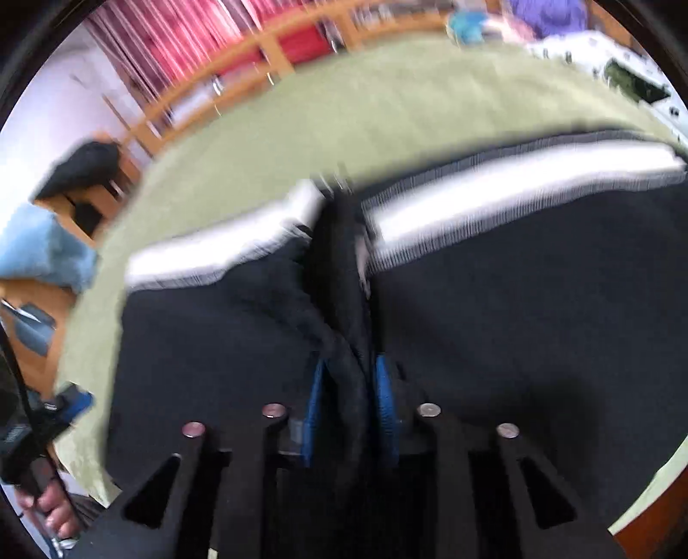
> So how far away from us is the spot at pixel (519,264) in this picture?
11.4 cm
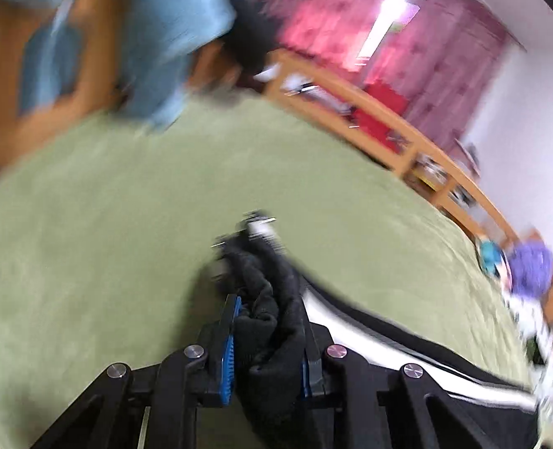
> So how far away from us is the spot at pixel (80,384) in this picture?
12.2 cm
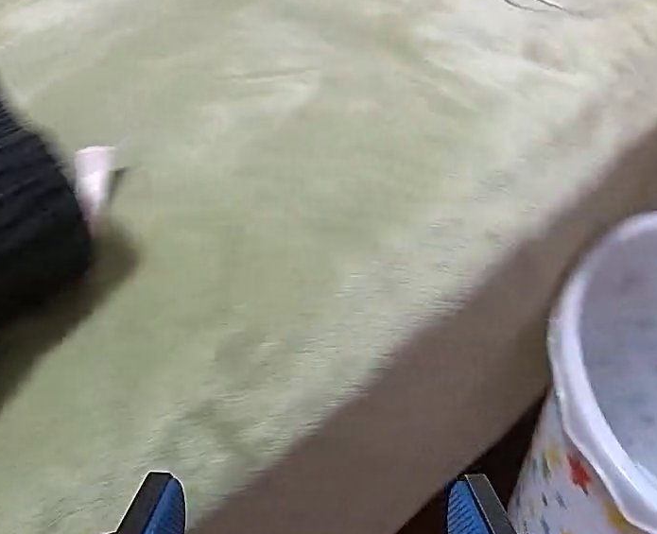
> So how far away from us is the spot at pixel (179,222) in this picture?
22.5 cm
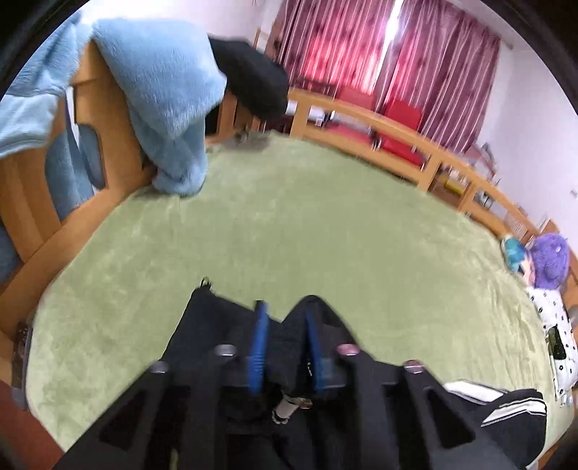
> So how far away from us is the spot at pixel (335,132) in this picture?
145.7 cm
